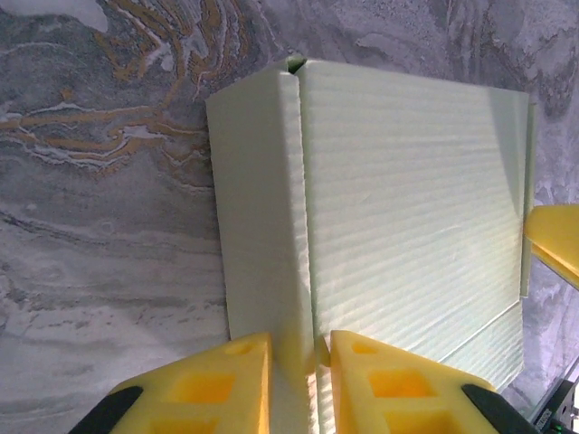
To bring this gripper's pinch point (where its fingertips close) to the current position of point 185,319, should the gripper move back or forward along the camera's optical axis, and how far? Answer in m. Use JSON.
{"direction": "forward", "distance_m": 0.018}

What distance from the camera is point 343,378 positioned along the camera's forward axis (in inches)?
2.63

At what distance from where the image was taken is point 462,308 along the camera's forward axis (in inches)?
5.54

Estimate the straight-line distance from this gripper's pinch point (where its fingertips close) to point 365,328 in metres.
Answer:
0.022

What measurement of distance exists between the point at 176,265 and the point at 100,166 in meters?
0.035

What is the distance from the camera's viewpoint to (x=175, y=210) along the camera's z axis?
0.106m

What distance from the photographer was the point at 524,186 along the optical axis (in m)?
0.170

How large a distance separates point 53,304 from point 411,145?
10.8 cm

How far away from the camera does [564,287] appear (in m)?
0.387

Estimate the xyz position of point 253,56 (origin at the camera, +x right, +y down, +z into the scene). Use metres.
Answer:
(-0.014, -0.054, 0.119)

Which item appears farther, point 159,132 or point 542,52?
point 542,52

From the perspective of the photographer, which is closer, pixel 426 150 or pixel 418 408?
pixel 418 408

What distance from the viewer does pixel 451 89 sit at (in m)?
0.124

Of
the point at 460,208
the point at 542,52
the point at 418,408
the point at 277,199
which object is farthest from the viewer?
the point at 542,52

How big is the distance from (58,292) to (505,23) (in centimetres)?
29.9

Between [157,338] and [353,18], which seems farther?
[353,18]

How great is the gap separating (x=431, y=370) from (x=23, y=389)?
0.310 ft

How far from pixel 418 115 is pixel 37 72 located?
10.3 centimetres

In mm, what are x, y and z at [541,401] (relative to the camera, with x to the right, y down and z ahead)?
(257, 191, 364)

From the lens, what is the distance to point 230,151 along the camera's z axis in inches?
3.88

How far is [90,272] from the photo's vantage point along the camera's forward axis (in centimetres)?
9.3

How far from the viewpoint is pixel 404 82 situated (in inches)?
4.22

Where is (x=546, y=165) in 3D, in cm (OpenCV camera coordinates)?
(23.1, -4.7, 32.1)

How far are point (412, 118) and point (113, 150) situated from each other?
0.087 metres

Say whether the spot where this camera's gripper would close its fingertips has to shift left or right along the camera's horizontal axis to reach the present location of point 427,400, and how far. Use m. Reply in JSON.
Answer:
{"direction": "right", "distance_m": 0.021}

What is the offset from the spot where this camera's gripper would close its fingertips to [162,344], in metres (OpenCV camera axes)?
(-0.041, 0.003, 0.013)

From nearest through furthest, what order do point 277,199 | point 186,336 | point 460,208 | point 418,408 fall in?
point 418,408
point 277,199
point 186,336
point 460,208
